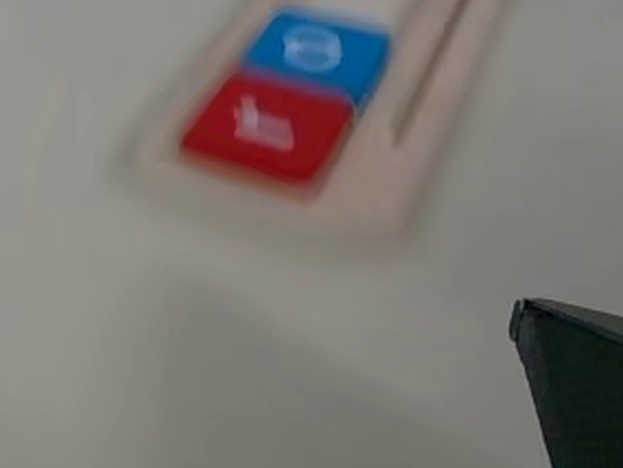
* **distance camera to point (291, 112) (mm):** 200
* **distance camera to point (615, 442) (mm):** 87
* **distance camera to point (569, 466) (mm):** 97
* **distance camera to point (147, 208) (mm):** 186
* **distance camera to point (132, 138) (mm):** 200
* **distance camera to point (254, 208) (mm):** 188
